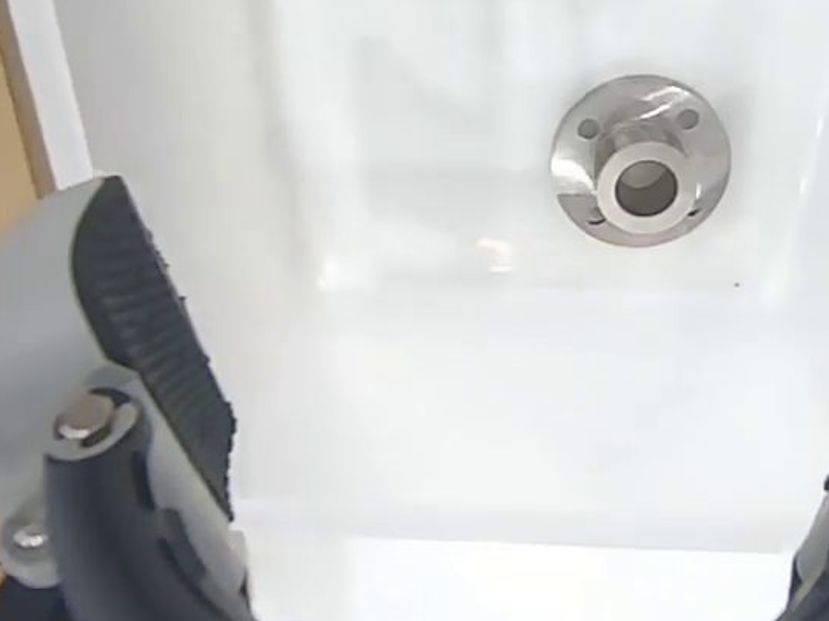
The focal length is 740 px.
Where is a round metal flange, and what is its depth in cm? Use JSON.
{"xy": [641, 153], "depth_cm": 21.4}
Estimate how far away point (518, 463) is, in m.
0.296
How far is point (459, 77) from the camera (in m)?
0.229
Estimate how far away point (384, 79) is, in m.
0.230
